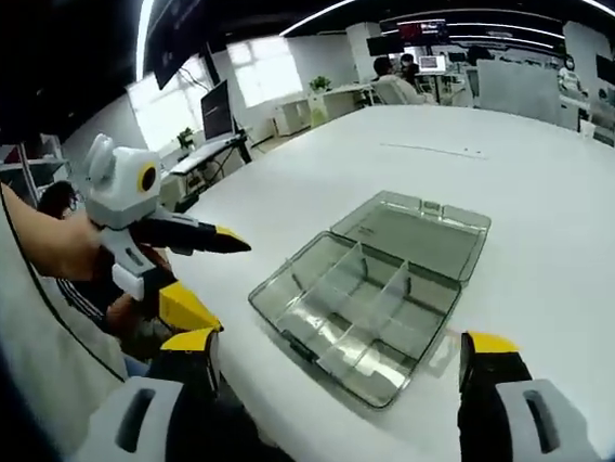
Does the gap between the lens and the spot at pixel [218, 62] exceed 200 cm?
yes

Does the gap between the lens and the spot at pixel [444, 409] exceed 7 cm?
yes

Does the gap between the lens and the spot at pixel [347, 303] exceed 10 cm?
yes

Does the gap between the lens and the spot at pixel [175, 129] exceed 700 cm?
no

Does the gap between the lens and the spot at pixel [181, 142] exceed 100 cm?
yes

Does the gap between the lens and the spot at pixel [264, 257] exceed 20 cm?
yes

